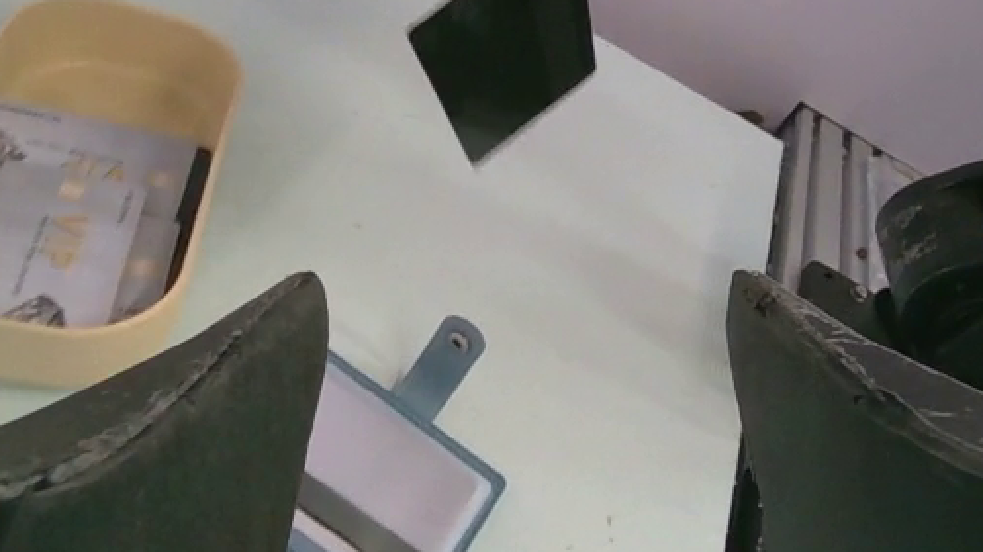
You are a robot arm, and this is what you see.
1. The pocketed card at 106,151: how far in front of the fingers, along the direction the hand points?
16.6 cm.
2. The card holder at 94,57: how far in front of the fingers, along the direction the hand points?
23.6 cm.
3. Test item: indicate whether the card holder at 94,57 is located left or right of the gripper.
Left.
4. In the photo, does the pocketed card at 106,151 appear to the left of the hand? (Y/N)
Y.
